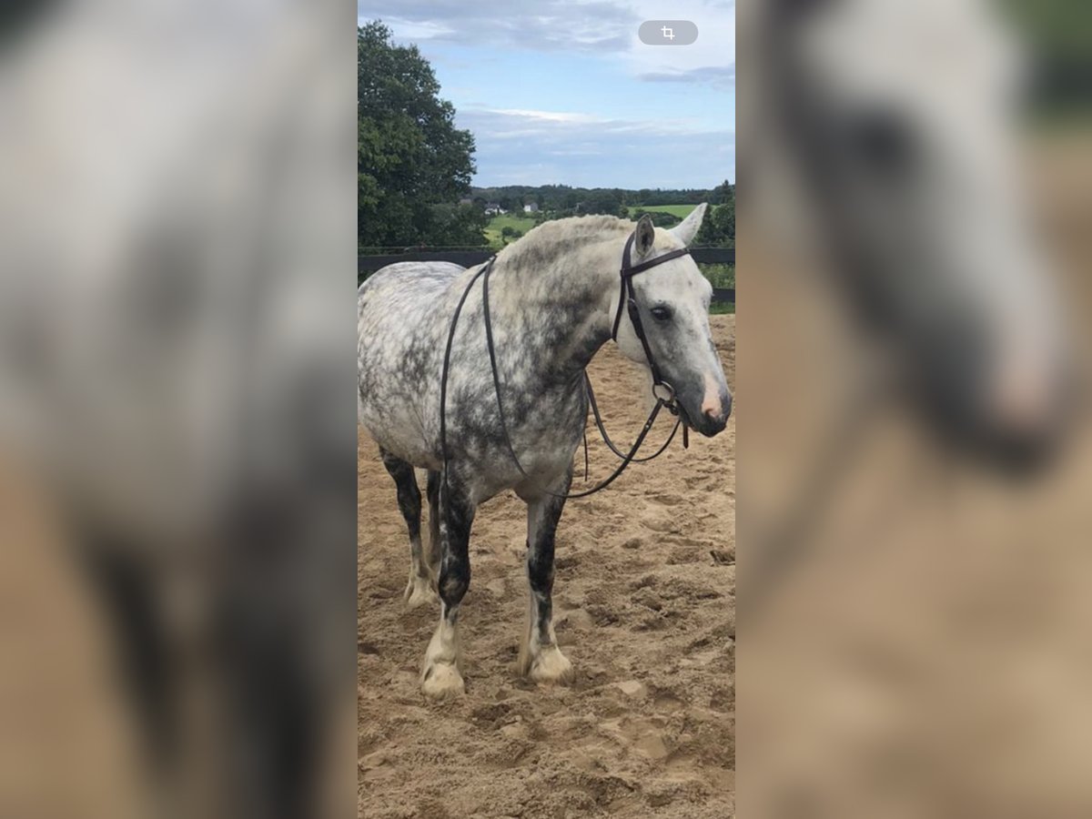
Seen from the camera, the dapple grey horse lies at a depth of 363 cm.
